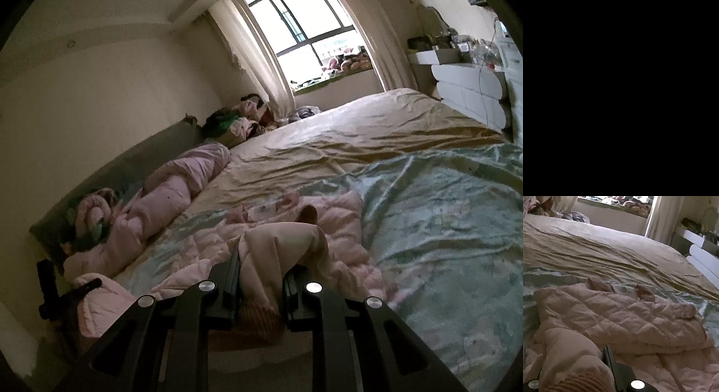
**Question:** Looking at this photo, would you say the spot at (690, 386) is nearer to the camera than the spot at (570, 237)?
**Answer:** Yes

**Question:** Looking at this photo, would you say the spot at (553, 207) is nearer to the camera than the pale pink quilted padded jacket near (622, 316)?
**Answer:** No

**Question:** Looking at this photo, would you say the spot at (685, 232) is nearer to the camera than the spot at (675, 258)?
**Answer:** No

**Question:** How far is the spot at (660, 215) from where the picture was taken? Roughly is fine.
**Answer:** Roughly 2.7 m

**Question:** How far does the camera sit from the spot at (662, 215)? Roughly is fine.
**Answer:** Roughly 2.7 m

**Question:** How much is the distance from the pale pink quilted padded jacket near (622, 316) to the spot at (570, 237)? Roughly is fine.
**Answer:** Roughly 0.9 m

